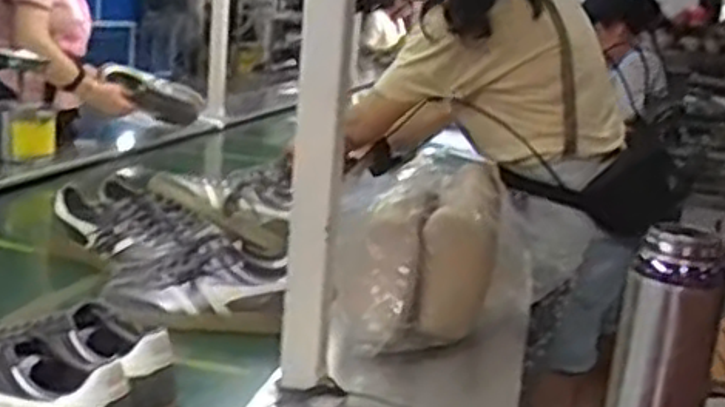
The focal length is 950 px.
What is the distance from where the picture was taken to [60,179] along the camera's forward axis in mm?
2286

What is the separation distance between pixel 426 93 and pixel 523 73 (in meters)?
0.175

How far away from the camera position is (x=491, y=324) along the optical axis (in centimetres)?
133.2

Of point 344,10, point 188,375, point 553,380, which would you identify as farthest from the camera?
point 553,380

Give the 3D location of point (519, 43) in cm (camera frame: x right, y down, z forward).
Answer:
(26.4, -26.9, 159.7)

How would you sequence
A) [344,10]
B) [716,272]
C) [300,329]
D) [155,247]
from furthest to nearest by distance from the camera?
[155,247] → [300,329] → [344,10] → [716,272]

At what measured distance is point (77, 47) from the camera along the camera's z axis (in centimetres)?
255.9

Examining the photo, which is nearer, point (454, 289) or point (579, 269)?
point (454, 289)

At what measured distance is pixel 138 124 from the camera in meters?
2.674

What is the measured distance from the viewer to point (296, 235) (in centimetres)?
97.7

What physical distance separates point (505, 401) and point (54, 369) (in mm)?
568

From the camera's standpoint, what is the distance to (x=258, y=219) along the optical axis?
1.627 metres

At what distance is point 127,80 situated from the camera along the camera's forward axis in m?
2.635

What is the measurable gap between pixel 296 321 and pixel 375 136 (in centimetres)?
88.6

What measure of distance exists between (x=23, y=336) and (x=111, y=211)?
25.89 inches

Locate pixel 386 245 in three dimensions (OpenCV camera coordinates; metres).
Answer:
(0.029, 0.052, 1.154)

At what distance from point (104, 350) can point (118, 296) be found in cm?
32.5

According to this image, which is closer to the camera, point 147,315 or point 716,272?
point 716,272

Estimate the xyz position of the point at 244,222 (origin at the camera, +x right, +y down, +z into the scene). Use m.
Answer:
(-0.202, 0.033, 1.633)

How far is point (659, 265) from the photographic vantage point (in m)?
0.773

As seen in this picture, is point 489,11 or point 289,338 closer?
point 289,338

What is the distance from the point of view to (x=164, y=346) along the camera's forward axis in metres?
0.934

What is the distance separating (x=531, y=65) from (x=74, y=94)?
4.441 ft
